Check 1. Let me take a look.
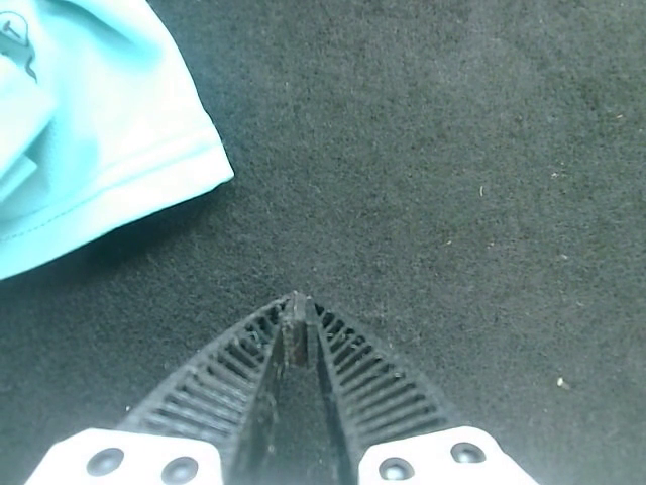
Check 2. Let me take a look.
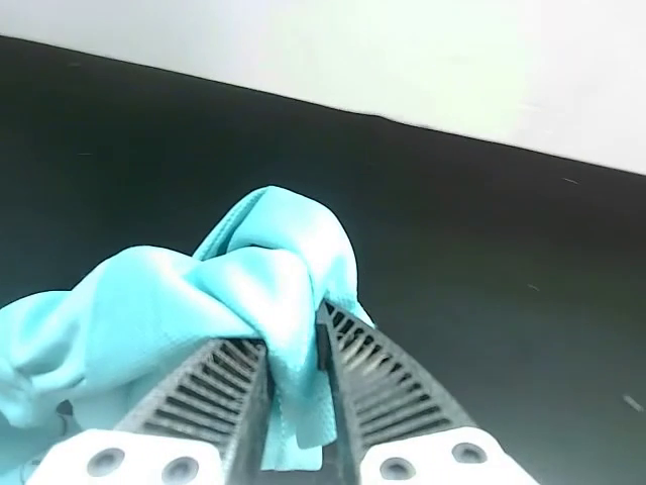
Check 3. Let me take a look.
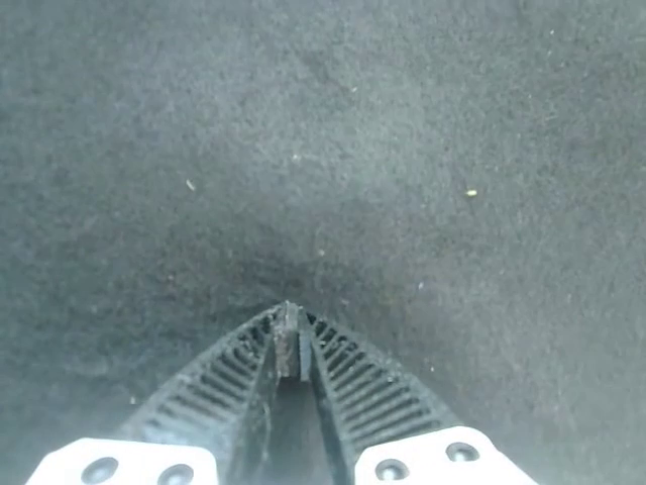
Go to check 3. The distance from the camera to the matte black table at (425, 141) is 5.0 inches.
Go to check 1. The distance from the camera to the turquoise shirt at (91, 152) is 5.6 inches.
